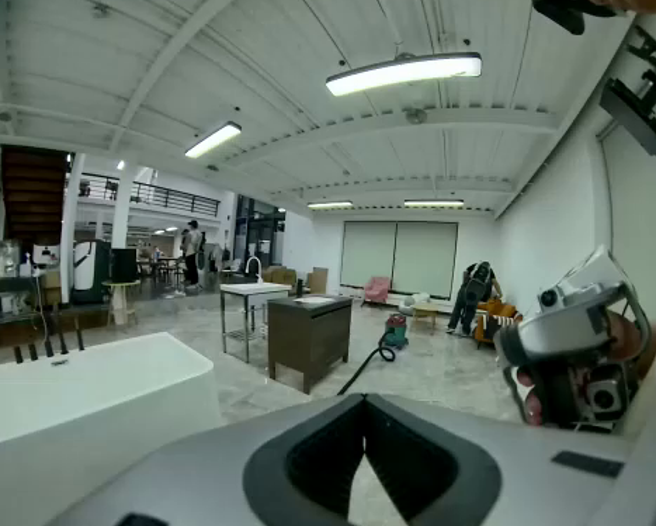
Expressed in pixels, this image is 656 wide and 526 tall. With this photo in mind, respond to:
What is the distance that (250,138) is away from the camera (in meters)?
3.032

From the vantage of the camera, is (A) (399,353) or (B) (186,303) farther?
(B) (186,303)

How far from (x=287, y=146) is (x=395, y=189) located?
227.0 cm

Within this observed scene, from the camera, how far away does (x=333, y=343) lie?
1.966 meters

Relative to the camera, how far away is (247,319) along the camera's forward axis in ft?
6.904

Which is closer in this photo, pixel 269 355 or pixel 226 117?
pixel 269 355

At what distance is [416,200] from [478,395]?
3.663 metres

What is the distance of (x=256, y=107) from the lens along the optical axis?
233.3 centimetres

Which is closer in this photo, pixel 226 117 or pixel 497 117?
pixel 497 117

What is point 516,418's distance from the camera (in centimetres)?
101.9

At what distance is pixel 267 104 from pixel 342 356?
304.3 centimetres

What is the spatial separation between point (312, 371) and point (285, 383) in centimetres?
32.6

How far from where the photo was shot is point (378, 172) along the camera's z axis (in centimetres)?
390.1

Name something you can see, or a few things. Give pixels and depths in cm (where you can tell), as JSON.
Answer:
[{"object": "staircase", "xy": [34, 193]}, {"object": "vacuum cleaner", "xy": [394, 331], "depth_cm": 277.6}]

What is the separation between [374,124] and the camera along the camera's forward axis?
2.282m

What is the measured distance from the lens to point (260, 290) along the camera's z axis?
231.1 cm

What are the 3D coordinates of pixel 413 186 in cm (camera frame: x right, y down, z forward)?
(165.4, -156.2, 392.9)

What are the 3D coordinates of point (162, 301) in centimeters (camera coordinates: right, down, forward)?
(-320.1, 64.2, 357.2)
